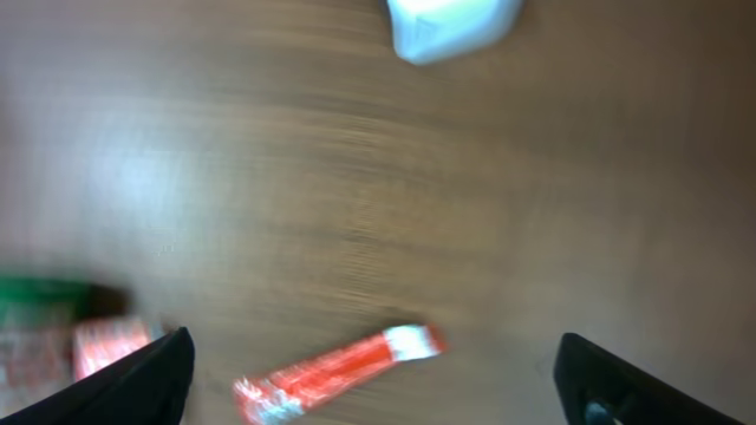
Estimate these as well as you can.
Could you check if the bottle at pixel x=444, y=28 is to the left or right of the red packet at pixel x=277, y=397 in this image?
Right
To bring the bottle at pixel x=444, y=28 over to the red packet at pixel x=277, y=397, does the robot need to move it down or up in the image?
Down
